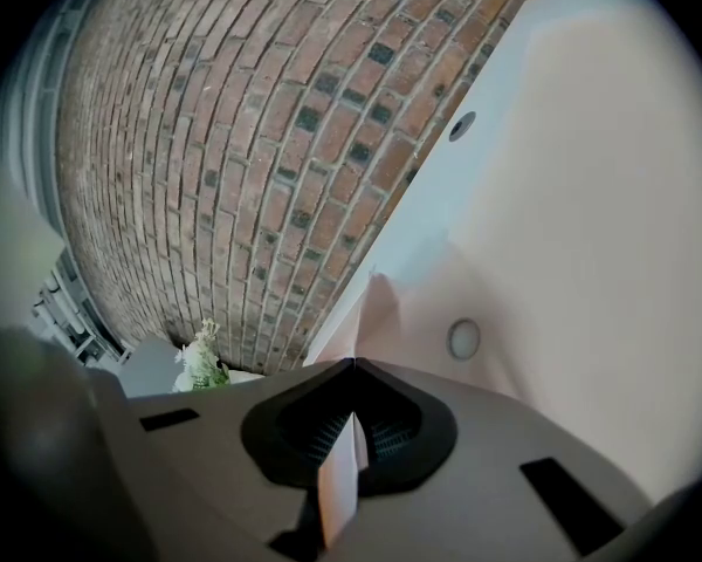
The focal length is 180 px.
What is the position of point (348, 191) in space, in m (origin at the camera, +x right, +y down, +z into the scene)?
(-0.007, -0.185, 0.339)

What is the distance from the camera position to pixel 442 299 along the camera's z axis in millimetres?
140

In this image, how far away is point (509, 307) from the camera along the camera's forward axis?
8.3 cm

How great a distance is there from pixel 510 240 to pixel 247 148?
44.7cm

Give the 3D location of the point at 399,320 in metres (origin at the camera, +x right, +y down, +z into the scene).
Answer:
(0.050, 0.041, 0.177)

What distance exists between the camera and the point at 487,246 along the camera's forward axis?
11.3cm

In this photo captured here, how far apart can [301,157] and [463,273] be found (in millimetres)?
350

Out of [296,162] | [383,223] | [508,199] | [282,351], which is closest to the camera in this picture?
[508,199]

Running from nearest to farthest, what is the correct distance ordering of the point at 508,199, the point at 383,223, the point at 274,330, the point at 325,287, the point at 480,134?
the point at 508,199, the point at 480,134, the point at 383,223, the point at 325,287, the point at 274,330

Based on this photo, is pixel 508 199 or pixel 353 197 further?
pixel 353 197

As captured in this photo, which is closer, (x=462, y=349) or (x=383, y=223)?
(x=462, y=349)

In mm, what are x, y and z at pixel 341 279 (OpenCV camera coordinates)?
(-27, -5, 466)

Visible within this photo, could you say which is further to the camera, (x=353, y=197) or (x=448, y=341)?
(x=353, y=197)

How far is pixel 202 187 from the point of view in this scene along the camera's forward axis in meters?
0.32

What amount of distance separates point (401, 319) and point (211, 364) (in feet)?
1.39

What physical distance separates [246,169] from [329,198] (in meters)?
0.19

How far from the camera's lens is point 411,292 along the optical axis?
0.18 m

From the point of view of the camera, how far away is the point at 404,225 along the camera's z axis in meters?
0.28

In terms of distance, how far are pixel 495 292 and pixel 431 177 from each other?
9.05 inches

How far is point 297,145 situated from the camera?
0.935ft

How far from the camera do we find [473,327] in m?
0.10

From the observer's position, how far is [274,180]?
0.32m

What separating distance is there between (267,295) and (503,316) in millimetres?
544
